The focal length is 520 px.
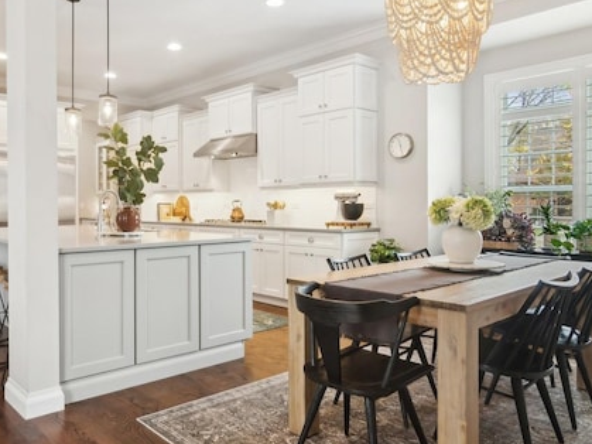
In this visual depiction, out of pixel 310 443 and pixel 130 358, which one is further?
pixel 130 358

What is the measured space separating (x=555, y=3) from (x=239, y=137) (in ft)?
11.5

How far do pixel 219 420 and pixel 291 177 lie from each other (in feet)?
11.5

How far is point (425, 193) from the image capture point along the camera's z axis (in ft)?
16.7

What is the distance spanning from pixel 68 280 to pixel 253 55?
4166 millimetres

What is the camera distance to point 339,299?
97.1 inches

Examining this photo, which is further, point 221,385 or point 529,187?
point 529,187

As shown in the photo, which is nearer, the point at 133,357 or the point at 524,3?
the point at 133,357

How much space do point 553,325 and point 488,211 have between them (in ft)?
2.19

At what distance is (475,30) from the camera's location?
2.69 meters

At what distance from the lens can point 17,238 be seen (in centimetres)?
271

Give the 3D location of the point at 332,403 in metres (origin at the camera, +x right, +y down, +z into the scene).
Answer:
(0.20, 1.02, 2.97)

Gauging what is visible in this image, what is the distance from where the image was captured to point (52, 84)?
270cm

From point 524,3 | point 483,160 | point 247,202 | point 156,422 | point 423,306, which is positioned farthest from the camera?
point 247,202

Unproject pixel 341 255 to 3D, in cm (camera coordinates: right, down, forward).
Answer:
(42, 32, 509)

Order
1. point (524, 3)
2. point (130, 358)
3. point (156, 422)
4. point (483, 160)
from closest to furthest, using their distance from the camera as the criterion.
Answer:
point (156, 422)
point (130, 358)
point (524, 3)
point (483, 160)

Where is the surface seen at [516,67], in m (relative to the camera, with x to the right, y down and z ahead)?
(2.06, -1.47, 5.18)

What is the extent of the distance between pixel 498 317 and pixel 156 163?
2399 millimetres

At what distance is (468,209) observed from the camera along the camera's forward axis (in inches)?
112

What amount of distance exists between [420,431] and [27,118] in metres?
2.44

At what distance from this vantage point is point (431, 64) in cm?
283

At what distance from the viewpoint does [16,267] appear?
2743 mm

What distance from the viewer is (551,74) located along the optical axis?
5.00 metres
